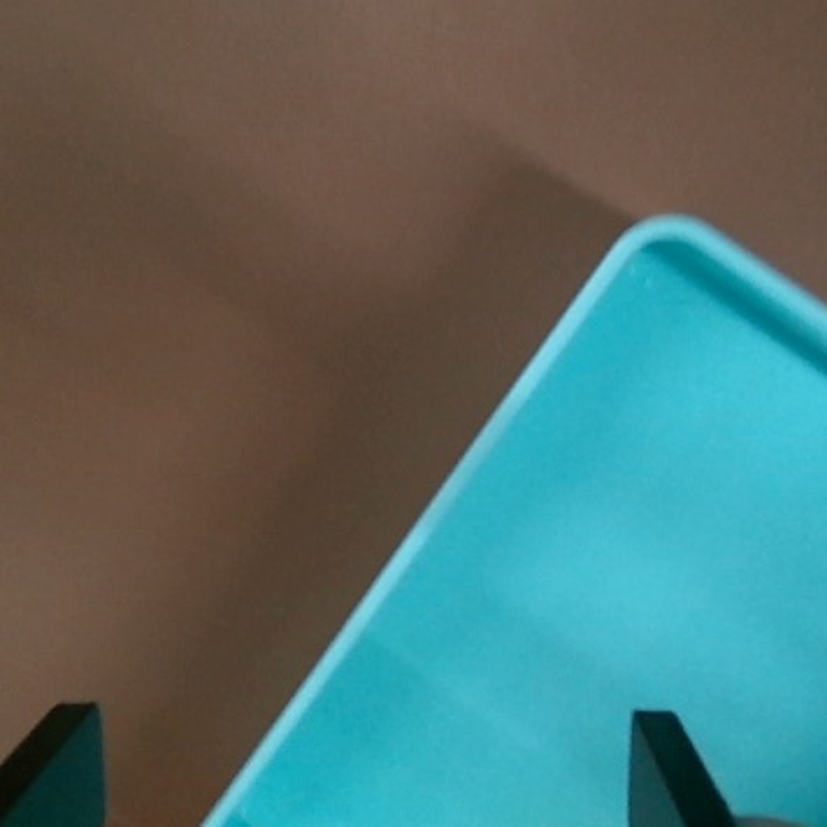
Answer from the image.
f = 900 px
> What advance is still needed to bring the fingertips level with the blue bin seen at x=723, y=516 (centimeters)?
14.1 cm.
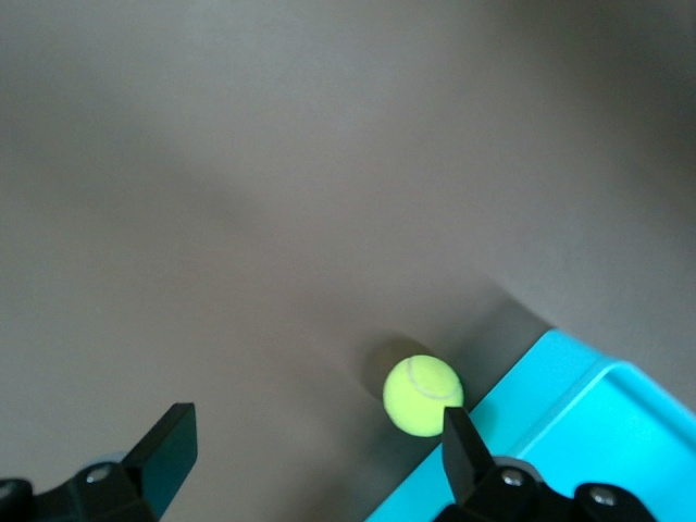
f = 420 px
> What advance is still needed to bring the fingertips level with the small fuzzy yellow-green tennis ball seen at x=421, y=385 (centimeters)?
16.6 cm.
